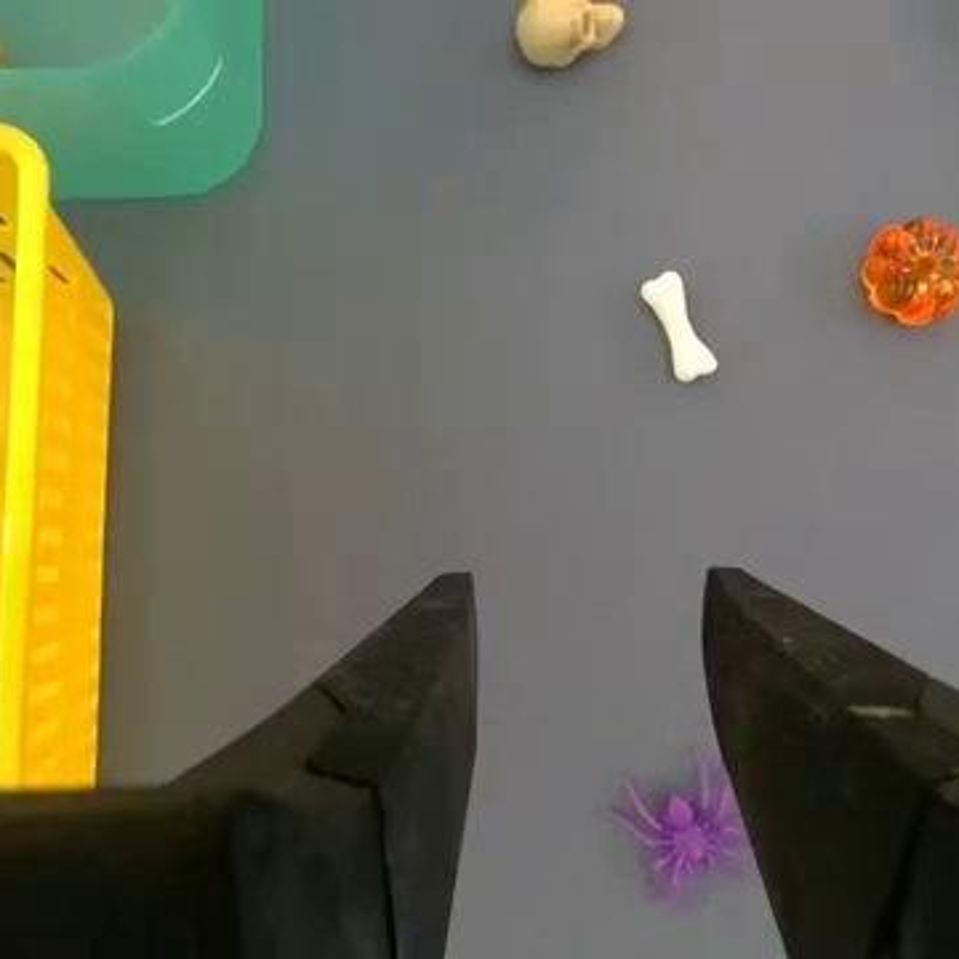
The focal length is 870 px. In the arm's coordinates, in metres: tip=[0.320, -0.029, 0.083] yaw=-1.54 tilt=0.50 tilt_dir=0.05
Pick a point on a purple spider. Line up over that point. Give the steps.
Purple spider: at (680, 827)
Spot straight below the gripper: (551, 615)
Gap right in the picture ≈ 0.029 m
Gap up in the picture ≈ -0.046 m
Picture right, in the arm's axes = (cos(yaw), sin(yaw)) = (cos(-1.54), sin(-1.54)) = (0.031, -1.000)
Picture up, in the arm's axes = (-sin(yaw), cos(yaw)) = (1.000, 0.031)
Move = gap right × picture right + gap up × picture up = 0.029 × (0.031, -1.000) + (-0.046) × (1.000, 0.031) = (-0.045, -0.030) m
Goal = tip + move = (0.320, -0.029) + (-0.045, -0.030) = (0.275, -0.059) m
Length of the move = √((-0.045)² + (-0.030)²) = 0.054 m
Lined up before moving (within 0.02 m)? 0.054 ≥ 0.02, so no
